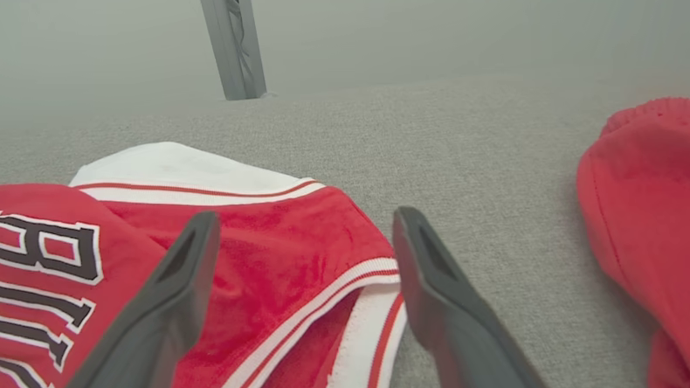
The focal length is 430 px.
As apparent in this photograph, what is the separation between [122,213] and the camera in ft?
0.607

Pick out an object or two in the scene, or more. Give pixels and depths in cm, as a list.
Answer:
- garment [3, 289]: 16.4 cm

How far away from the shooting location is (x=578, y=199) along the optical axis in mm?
224

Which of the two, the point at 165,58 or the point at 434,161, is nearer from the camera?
the point at 434,161

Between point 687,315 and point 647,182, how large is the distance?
0.265 feet

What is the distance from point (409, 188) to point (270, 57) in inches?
17.97

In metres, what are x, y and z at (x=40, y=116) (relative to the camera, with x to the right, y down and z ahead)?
(-0.483, -0.123, 0.630)

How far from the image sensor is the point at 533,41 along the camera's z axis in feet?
2.103

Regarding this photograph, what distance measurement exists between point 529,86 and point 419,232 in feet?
0.995

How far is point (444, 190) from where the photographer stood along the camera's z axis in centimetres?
25.6

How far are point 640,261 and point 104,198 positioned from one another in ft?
0.749

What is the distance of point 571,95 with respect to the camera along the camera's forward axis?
340mm

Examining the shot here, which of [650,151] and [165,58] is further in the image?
[165,58]

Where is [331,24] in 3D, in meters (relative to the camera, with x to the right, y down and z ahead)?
(-0.020, -0.245, 0.615)

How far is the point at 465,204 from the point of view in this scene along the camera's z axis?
0.805 ft

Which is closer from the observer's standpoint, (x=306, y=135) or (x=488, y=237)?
(x=488, y=237)

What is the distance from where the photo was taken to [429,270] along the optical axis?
9.2cm

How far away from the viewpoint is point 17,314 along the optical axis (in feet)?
0.536
